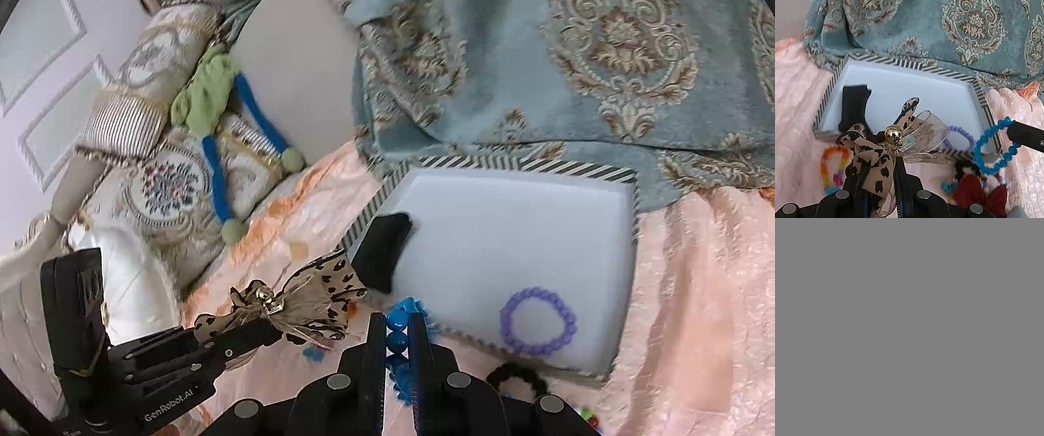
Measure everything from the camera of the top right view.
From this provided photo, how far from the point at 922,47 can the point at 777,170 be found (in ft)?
1.407

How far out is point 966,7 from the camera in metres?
0.417

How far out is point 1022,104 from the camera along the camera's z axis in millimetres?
454

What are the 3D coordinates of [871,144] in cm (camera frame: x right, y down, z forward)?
(-2.4, 2.3, 10.8)

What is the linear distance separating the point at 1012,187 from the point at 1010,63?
394 millimetres

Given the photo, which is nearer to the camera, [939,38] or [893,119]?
[893,119]

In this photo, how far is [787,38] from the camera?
43.6 centimetres

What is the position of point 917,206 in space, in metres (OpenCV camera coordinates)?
(0.005, 0.045, 0.071)

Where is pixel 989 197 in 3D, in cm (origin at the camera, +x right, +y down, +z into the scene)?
(13.1, 13.3, 22.5)

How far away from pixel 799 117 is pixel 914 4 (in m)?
0.385

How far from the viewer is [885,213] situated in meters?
0.092

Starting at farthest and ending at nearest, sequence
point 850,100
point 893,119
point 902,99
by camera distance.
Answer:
point 902,99
point 893,119
point 850,100

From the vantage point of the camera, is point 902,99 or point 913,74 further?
point 913,74

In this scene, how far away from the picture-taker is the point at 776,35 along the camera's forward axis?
16.48 inches

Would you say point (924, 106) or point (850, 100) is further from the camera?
point (924, 106)

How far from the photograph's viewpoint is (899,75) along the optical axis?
0.413 meters

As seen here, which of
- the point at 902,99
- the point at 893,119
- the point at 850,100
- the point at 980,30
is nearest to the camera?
the point at 850,100

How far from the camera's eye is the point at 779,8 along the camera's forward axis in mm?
362

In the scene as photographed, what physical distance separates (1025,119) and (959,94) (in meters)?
0.227

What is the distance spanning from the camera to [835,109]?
29.9cm

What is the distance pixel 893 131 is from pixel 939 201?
65 mm

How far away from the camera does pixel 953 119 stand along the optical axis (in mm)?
354

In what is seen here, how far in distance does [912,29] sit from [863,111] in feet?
0.938
